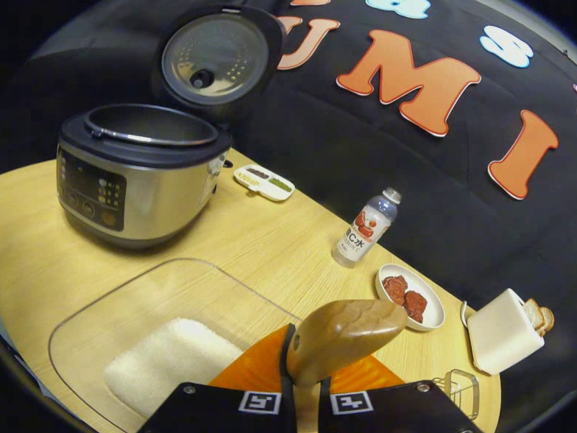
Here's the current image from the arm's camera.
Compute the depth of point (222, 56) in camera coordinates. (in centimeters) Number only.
28.3
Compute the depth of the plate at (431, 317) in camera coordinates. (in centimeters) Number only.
39.2
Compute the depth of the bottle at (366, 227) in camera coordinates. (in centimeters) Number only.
43.2
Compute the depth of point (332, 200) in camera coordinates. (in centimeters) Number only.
73.5
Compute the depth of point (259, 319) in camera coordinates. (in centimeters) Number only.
27.5
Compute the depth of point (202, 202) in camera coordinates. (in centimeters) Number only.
32.8
